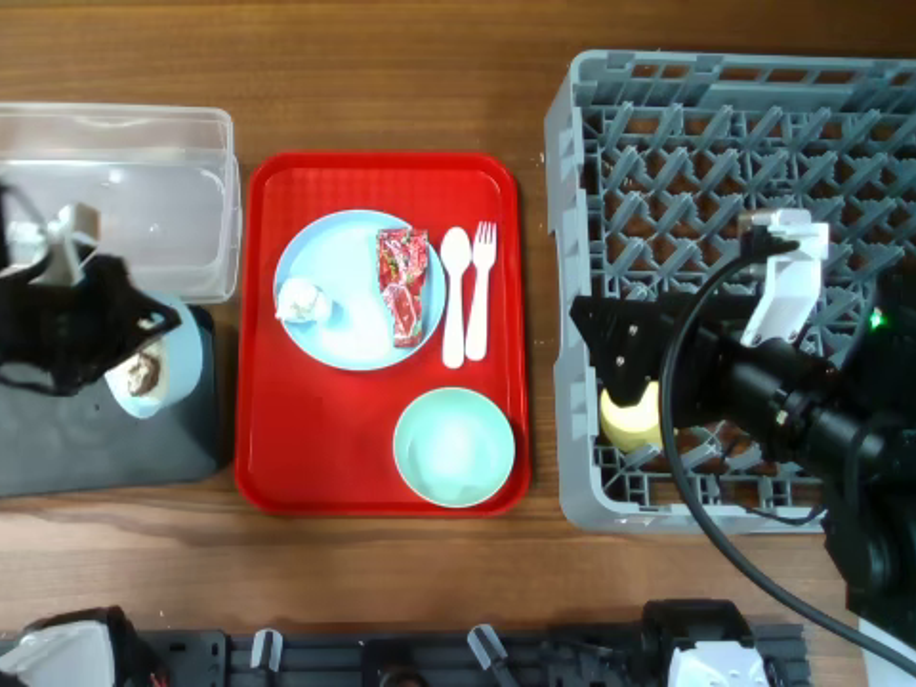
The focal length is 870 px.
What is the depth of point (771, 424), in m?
0.483
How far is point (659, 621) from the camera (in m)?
0.702
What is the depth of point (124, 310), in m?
0.642
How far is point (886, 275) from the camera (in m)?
0.425
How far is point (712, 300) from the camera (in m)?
0.587
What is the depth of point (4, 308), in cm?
55.0
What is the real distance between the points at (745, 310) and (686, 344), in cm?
10.2
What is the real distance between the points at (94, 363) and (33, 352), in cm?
5.9
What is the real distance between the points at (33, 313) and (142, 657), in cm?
31.3
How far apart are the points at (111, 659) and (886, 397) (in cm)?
56.0
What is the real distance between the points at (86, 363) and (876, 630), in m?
0.531
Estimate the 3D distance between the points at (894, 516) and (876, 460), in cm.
3.4
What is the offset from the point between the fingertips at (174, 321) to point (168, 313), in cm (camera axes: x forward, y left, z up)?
-0.7, 0.3, 0.6
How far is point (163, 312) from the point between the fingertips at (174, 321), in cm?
1.7
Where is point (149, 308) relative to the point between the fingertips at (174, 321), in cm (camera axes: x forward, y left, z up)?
-2.5, 1.5, 1.0
